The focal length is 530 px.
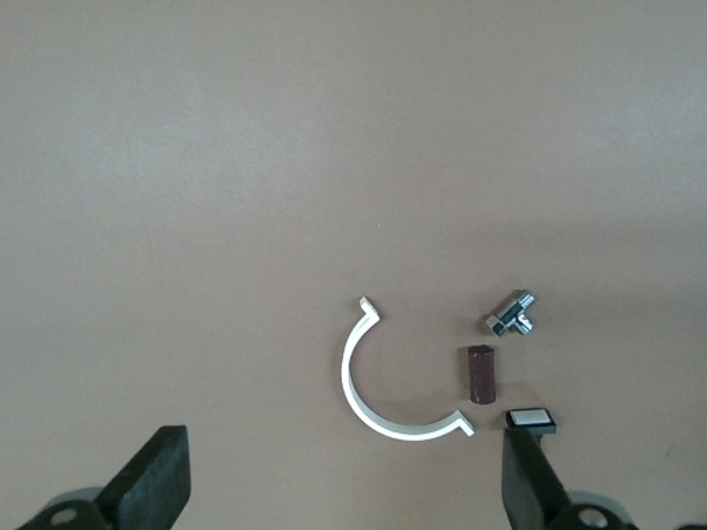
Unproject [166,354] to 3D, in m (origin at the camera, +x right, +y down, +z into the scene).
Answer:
(-0.217, 0.105, 0.632)

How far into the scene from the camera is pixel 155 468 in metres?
0.132

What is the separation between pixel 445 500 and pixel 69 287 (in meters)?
0.509

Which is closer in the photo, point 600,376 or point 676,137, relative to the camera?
point 676,137

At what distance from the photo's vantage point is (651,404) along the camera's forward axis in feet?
2.003

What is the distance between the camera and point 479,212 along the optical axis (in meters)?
0.587

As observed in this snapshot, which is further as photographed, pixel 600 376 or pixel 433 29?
pixel 600 376

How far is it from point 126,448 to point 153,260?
0.233 m

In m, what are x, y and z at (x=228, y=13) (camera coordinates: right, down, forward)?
(-0.133, -0.269, 0.568)

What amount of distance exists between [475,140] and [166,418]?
48.2 cm

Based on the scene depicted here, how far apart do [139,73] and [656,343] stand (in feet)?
2.156

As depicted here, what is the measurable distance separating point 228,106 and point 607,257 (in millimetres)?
454

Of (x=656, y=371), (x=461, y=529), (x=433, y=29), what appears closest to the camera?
(x=433, y=29)

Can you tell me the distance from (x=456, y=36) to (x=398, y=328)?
0.327 meters

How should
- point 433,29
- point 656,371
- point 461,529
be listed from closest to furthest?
point 433,29
point 656,371
point 461,529

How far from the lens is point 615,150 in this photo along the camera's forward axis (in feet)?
1.865

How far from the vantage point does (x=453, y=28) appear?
1.829 feet

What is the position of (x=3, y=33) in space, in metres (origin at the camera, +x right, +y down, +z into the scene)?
(-0.377, -0.250, 0.584)

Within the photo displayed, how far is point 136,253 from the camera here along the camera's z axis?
0.615 metres

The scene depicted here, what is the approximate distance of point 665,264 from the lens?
585 millimetres

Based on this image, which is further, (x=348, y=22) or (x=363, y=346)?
(x=363, y=346)

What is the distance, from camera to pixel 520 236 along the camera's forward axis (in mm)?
589

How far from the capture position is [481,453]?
2.067ft
